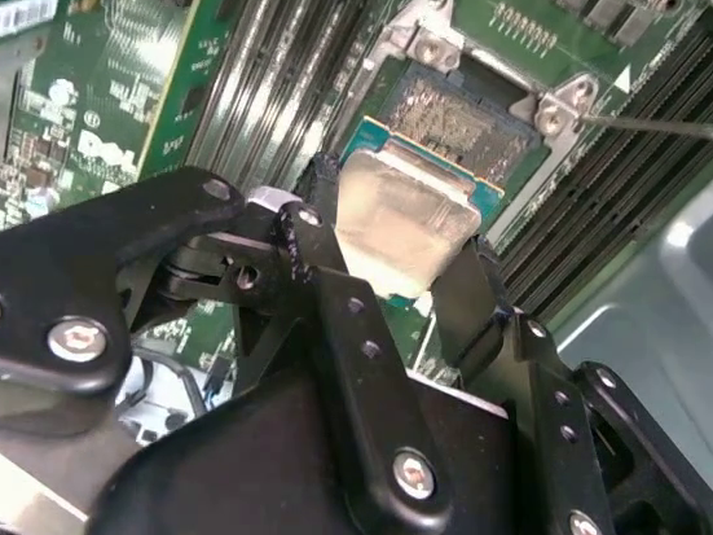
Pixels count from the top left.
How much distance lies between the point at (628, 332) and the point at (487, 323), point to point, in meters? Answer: 0.096
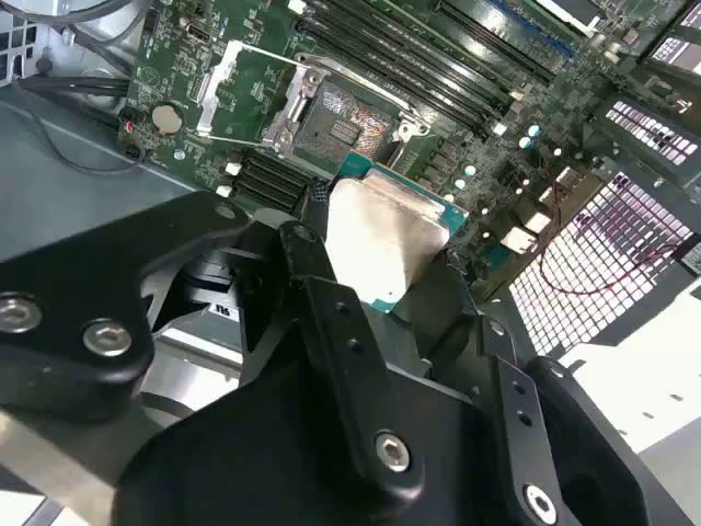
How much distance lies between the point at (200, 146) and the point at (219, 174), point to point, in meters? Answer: 0.025
